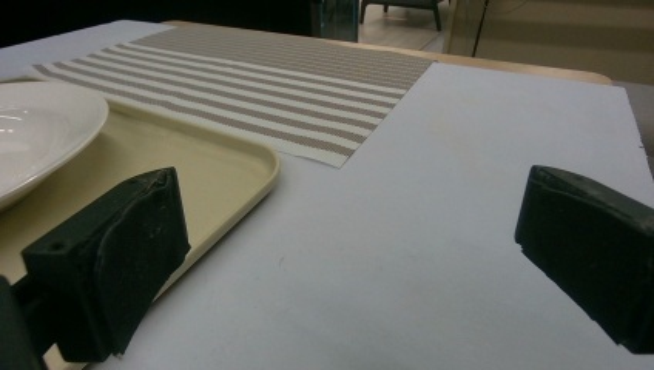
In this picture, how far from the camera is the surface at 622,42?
About 117.0 cm from the camera.
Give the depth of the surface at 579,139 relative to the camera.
Depth: 25.7 cm.
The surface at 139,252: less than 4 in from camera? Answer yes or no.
yes
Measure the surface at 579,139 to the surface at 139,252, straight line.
It comes to 30.4 cm.
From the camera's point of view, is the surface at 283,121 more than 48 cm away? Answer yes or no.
no
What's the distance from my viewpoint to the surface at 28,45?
It's about 52.1 cm away.
